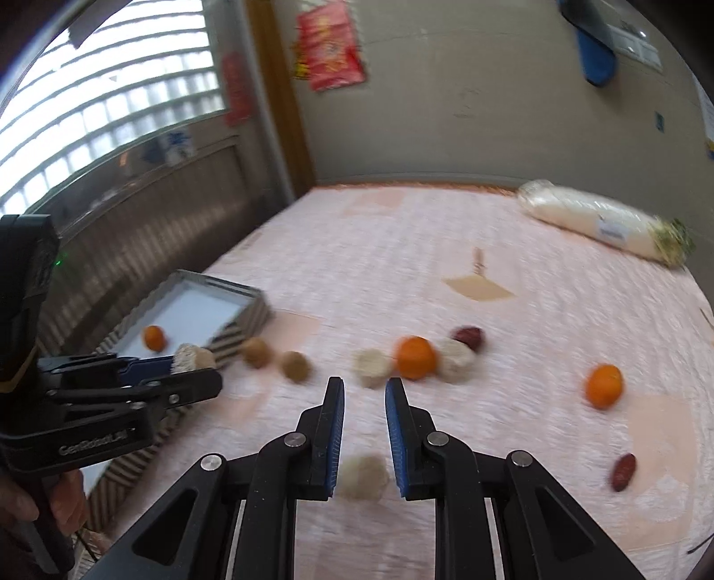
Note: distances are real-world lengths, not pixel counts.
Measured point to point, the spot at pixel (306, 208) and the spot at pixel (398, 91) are 0.402 m apart.
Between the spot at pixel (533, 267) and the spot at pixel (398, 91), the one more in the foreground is the spot at pixel (533, 267).
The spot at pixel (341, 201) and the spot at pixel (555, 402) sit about 0.518 m from each other.
